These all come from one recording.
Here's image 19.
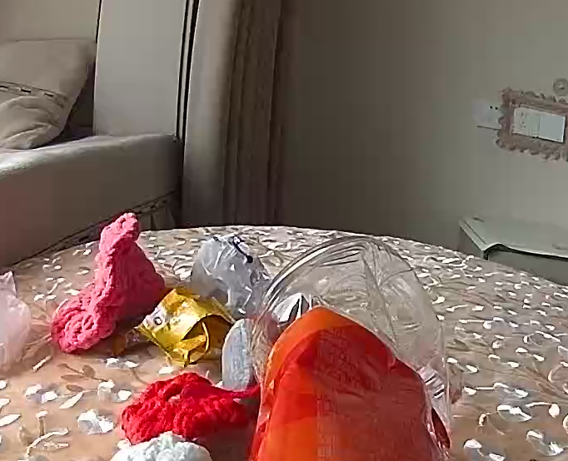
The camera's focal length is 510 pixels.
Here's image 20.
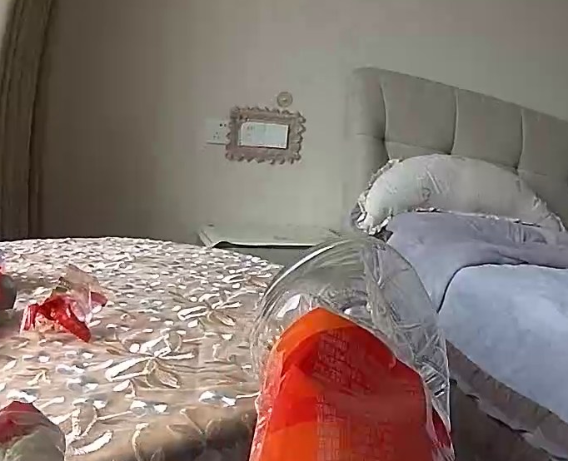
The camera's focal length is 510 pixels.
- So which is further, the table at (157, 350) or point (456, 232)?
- Point (456, 232).
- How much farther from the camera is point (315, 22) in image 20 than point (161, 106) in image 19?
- 0.60 m.
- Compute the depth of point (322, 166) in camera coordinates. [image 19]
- 1.58 m.
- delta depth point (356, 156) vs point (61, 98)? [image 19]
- 0.38 m.
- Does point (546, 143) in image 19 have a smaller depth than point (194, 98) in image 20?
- Yes.
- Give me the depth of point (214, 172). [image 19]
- 1.12 m.
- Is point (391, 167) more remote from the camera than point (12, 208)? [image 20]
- Yes.
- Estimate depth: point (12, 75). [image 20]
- 1.20 m.
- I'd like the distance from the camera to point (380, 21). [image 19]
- 1.46 m.
